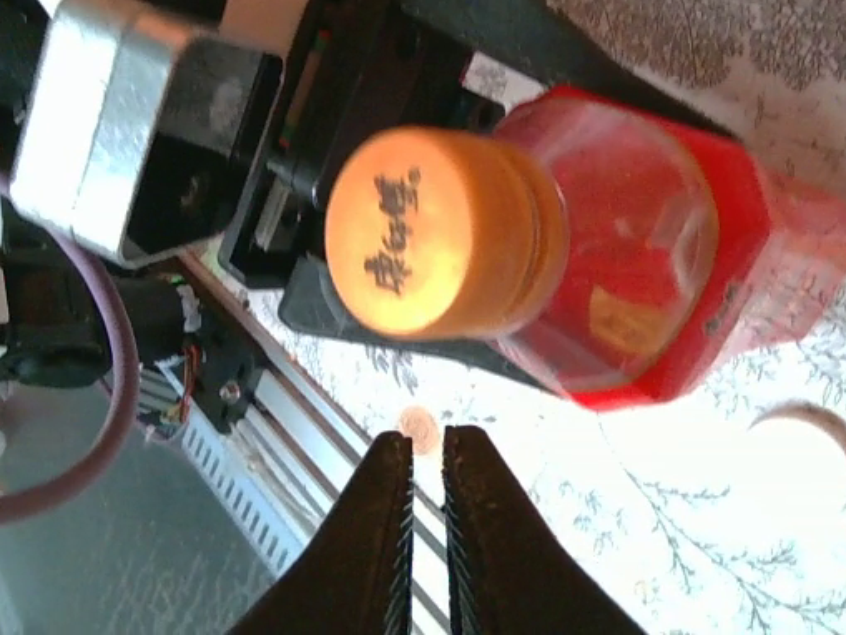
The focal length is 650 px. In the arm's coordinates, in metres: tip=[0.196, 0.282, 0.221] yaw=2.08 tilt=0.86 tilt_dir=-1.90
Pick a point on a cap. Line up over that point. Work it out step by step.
Cap: pixel (447, 223)
Spot straight below the gripper: (748, 369)
Error right in the picture ~ 0.014 m (measured in the arm's xy plane; from this camera angle, the point appears left of the landing spot)
Error up in the picture ~ 0.032 m
Picture right, in the arm's axes = (cos(yaw), sin(yaw)) = (cos(2.08), sin(2.08)) = (-0.487, 0.873)
Picture up, in the arm's axes = (-sin(yaw), cos(yaw)) = (-0.873, -0.487)
Move = error right * picture right + error up * picture up = 0.014 * (-0.487, 0.873) + 0.032 * (-0.873, -0.487) = (-0.035, -0.003) m
New position = tip + move = (0.196, 0.282) + (-0.035, -0.003) = (0.161, 0.279) m
Distance to move = sqrt((-0.035)**2 + (-0.003)**2) = 0.035 m
Lined up before moving (within 0.02 m)? 0.035 >= 0.02, so no
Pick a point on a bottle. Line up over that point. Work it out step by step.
Bottle: pixel (602, 240)
Spot straight below the gripper: (748, 369)
Error right in the picture ~ 0.019 m (measured in the arm's xy plane; from this camera angle, the point appears left of the landing spot)
Error up in the picture ~ 0.033 m
Picture right, in the arm's axes = (cos(yaw), sin(yaw)) = (cos(2.08), sin(2.08)) = (-0.487, 0.873)
Picture up, in the arm's axes = (-sin(yaw), cos(yaw)) = (-0.873, -0.487)
Move = error right * picture right + error up * picture up = 0.019 * (-0.487, 0.873) + 0.033 * (-0.873, -0.487) = (-0.038, 0.001) m
New position = tip + move = (0.196, 0.282) + (-0.038, 0.001) = (0.158, 0.283) m
Distance to move = sqrt((-0.038)**2 + 0.001**2) = 0.038 m
Lined up before moving (within 0.02 m)? 0.038 >= 0.02, so no
